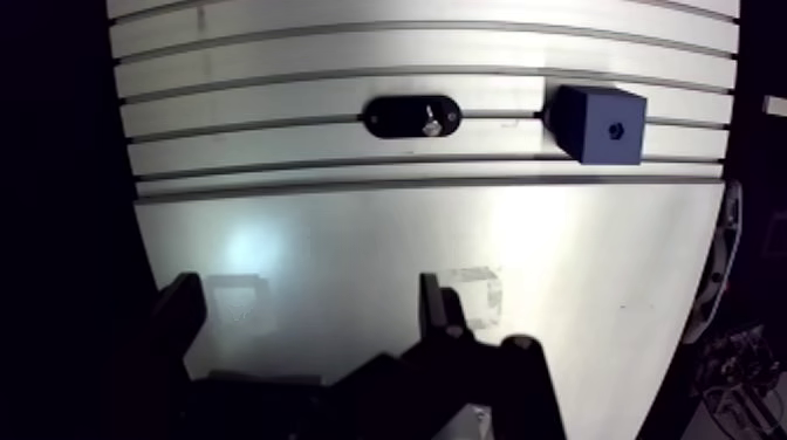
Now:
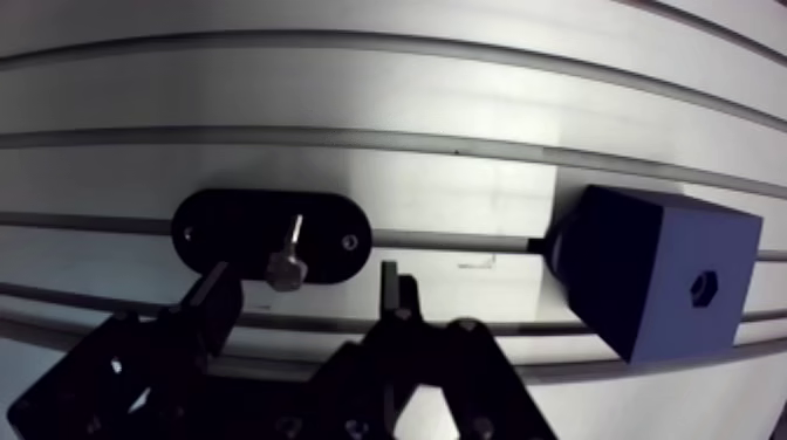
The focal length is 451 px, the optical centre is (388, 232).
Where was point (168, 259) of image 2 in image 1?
[357, 134]
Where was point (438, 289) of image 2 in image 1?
[493, 137]
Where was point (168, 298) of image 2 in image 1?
[356, 154]
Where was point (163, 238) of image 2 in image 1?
[356, 123]
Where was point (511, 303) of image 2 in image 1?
[527, 143]
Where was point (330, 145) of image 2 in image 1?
[437, 73]
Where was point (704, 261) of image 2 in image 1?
[614, 118]
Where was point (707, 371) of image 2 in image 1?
[647, 188]
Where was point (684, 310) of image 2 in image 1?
[606, 140]
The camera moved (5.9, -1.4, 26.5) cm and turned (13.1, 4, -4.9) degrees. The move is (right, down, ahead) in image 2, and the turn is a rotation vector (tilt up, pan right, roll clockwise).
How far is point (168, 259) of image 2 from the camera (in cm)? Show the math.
Same point in image 1: (357, 134)
Lens distortion: too large to triangulate
Depth by eye ≈ 22.6 cm
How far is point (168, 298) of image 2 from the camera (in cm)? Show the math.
Same point in image 1: (356, 154)
Lens distortion: too large to triangulate
Depth by eye ≈ 23.1 cm
